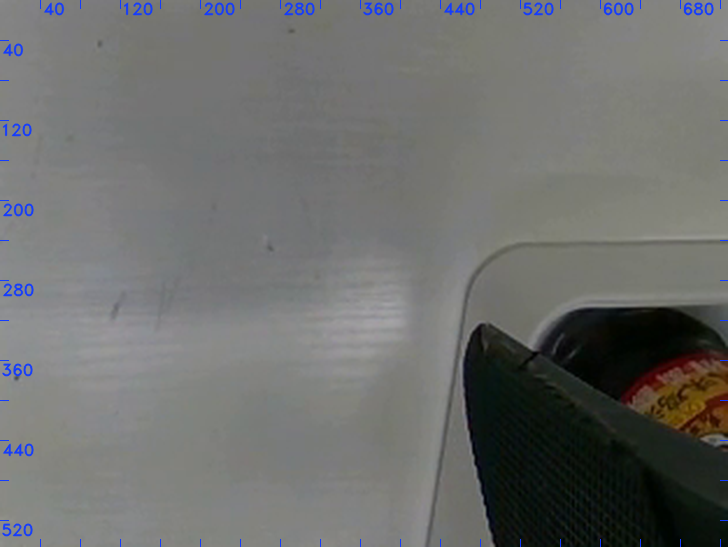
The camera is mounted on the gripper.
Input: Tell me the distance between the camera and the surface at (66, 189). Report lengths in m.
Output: 0.252
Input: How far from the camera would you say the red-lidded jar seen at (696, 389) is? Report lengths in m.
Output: 0.275
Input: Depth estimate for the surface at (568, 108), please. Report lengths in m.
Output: 0.293
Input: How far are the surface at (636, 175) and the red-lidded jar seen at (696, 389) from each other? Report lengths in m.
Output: 0.074
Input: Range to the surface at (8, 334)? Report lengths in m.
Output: 0.262
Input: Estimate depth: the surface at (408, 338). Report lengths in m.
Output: 0.307
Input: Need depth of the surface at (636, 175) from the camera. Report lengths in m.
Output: 0.310
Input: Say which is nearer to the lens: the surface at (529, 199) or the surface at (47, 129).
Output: surface at (47, 129)
